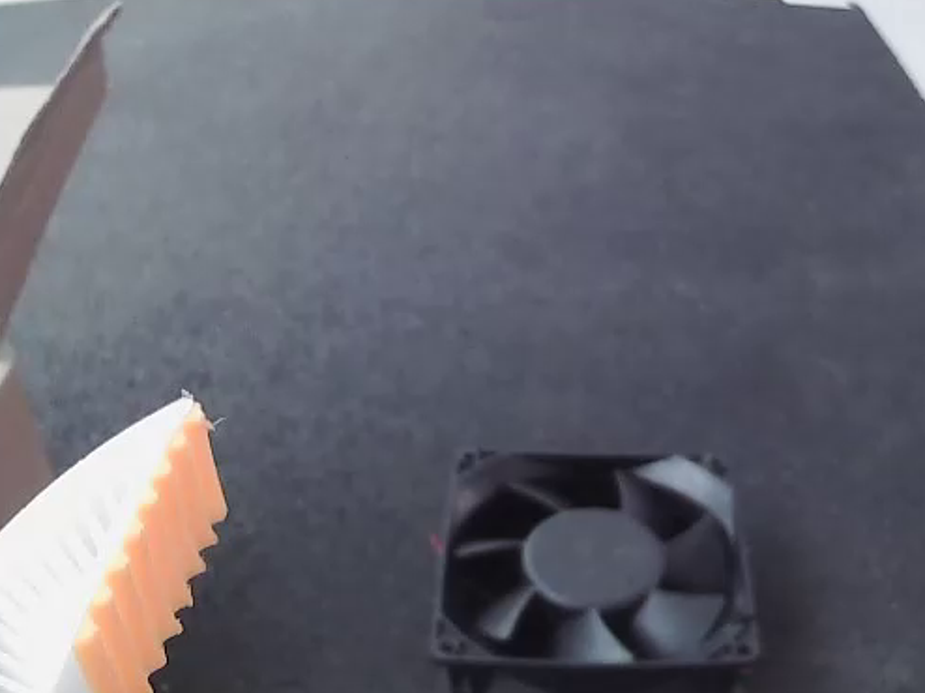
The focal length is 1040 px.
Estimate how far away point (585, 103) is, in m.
0.701
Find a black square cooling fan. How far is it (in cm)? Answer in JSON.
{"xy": [596, 572], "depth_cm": 30.0}
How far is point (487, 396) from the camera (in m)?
0.422
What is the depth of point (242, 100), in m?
0.698
